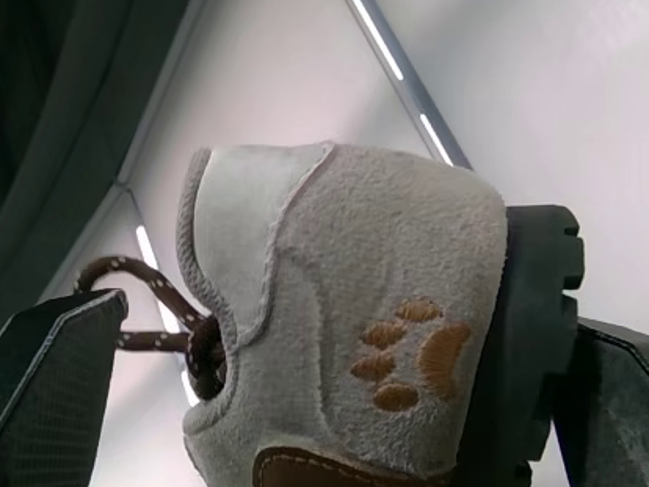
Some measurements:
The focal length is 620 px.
Operator: Find out if the spot at pixel [309, 185] is farther than 8in from the camera
True or false?
Robot: false
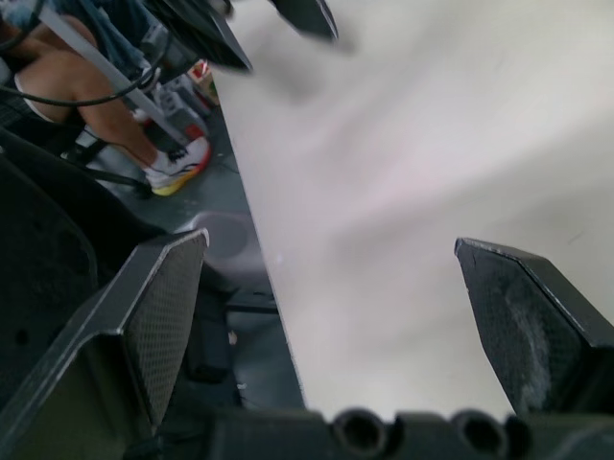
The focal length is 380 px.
Operator: Find out if the spot at pixel [378, 306] is farther than 8in from the camera
True or false?
Robot: false
